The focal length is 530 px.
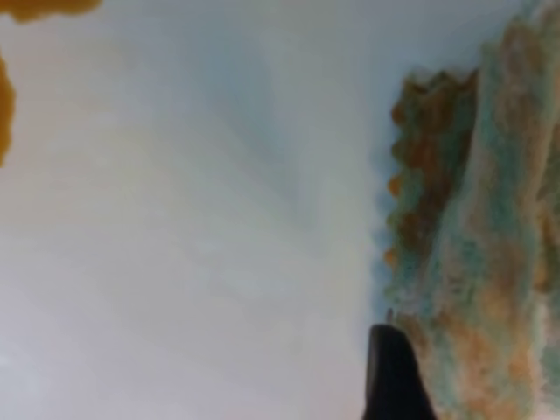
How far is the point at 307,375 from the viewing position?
17.6 centimetres

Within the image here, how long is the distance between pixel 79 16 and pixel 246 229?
0.087m

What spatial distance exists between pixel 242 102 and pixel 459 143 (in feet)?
0.220

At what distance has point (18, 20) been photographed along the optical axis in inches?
6.83

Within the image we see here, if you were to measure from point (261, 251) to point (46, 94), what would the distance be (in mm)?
87

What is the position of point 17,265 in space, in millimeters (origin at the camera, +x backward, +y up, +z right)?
(-182, -14, -86)

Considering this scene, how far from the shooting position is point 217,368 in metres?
0.180

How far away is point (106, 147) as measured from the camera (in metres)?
0.175

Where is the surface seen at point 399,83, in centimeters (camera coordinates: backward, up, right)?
(-16.4, 4.4, 4.0)

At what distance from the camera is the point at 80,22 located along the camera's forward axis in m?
0.172

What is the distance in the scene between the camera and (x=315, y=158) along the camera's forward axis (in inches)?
6.67

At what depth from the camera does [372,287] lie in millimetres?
172

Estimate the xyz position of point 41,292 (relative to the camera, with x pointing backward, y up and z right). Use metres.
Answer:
(-0.183, -0.023, -0.078)

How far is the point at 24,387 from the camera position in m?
0.187

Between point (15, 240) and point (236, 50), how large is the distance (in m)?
0.097

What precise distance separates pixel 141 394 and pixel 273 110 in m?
0.106

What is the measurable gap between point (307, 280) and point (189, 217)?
0.144ft

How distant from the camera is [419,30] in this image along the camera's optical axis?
0.162 m
